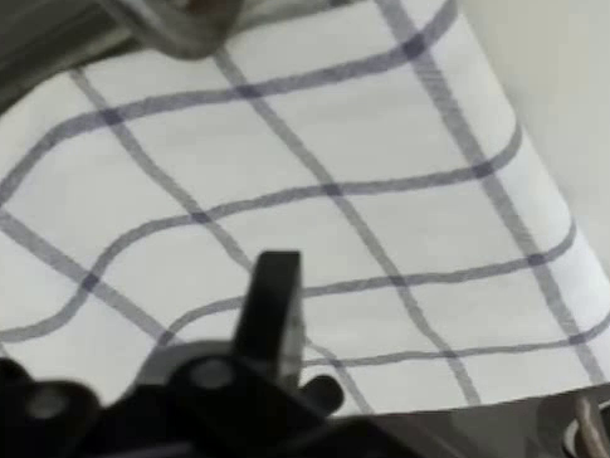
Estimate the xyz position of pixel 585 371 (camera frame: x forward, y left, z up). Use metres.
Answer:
(0.276, -0.085, -0.043)

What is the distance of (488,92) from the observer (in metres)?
0.202

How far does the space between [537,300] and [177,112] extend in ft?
0.365

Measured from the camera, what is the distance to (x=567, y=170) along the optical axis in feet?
0.732

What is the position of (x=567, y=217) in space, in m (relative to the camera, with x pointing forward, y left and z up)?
(0.231, -0.067, 0.003)

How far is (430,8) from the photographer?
0.613ft

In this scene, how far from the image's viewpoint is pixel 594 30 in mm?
194

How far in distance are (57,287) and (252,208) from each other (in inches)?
2.25

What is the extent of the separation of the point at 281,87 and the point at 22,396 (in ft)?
0.369

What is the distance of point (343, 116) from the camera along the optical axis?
21.2 cm

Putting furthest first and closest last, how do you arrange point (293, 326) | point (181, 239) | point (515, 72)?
point (181, 239), point (515, 72), point (293, 326)

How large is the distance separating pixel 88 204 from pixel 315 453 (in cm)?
15.5

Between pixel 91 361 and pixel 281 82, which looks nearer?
pixel 281 82

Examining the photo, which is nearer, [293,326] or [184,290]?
[293,326]

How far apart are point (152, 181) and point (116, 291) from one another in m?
0.037

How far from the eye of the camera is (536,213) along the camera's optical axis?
8.95 inches

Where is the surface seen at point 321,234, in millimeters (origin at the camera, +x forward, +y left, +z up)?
(242, -5, -1)

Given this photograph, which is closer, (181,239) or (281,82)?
(281,82)

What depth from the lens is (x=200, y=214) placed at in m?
0.237

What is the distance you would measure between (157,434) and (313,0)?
0.108 m

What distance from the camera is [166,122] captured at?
0.218 meters

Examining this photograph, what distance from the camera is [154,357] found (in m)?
0.265

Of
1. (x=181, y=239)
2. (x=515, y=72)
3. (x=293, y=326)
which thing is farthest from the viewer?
(x=181, y=239)
